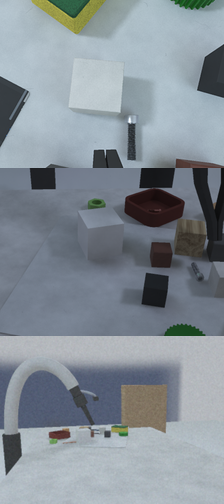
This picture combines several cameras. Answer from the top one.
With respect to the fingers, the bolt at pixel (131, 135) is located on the right.
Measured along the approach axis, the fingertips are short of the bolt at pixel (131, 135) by 0.046 meters.
